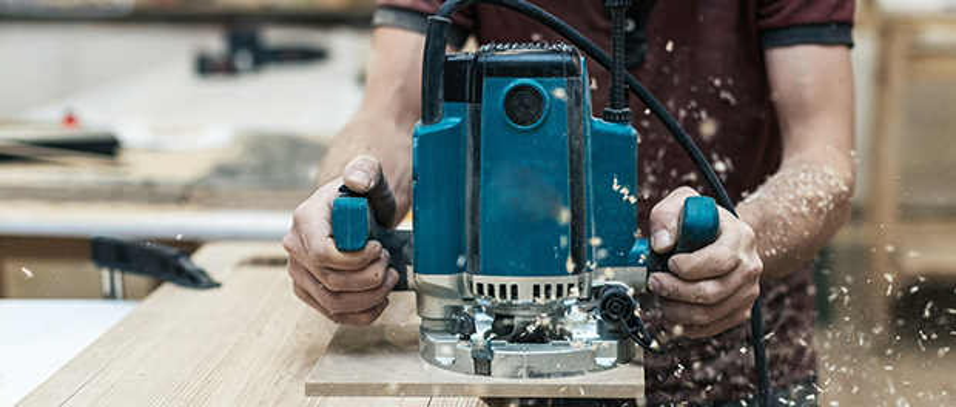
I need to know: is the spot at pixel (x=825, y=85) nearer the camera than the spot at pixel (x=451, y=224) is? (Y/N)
N
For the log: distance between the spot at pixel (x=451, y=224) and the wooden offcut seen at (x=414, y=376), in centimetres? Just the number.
12.1
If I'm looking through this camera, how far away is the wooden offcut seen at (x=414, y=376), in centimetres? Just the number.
97.4
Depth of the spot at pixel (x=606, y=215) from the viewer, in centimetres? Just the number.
95.1
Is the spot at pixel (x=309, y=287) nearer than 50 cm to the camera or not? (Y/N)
N
